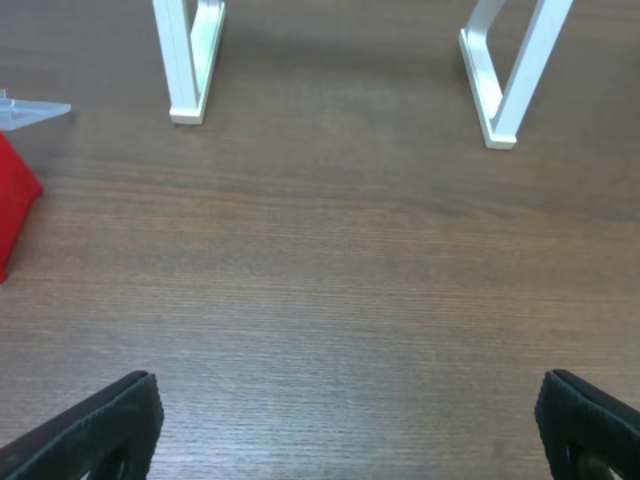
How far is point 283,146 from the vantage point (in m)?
0.38

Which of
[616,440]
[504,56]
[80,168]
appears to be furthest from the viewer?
[504,56]

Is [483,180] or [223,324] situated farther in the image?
[483,180]

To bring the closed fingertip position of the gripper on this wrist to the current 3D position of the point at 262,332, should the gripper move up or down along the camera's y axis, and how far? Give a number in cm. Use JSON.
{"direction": "down", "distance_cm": 3.0}

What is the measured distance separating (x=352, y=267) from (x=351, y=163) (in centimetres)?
10.0

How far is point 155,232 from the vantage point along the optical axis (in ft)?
1.07

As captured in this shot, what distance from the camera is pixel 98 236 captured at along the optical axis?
1.052ft

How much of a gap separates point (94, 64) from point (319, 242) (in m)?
0.27

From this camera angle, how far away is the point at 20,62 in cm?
40.5

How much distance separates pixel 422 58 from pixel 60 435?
1.535 feet

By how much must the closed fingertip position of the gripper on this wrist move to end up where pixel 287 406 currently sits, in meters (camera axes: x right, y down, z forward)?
(-0.026, 0.070, 0.169)

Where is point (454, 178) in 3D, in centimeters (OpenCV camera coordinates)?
(11.7, -5.4, 37.3)

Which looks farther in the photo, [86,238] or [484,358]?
[86,238]

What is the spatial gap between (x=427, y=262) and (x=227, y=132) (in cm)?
20.2

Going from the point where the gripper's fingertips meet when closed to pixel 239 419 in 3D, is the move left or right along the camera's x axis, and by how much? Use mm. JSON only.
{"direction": "left", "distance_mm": 54}

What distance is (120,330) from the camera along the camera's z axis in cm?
28.8

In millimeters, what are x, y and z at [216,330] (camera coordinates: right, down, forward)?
(-67, 59, 290)

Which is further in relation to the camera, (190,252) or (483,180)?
(483,180)

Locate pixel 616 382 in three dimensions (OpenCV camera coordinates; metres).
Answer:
(0.206, 0.099, 0.288)

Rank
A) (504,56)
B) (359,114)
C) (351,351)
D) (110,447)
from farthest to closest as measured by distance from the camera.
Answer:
(504,56)
(359,114)
(351,351)
(110,447)

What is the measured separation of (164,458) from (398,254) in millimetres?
202

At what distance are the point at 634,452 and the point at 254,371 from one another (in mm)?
239

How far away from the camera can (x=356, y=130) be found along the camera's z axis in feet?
1.29

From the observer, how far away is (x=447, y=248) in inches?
13.19

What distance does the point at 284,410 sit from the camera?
26.7 cm

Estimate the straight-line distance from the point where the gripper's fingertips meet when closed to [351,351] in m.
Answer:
0.20

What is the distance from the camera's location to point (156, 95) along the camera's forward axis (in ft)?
1.30
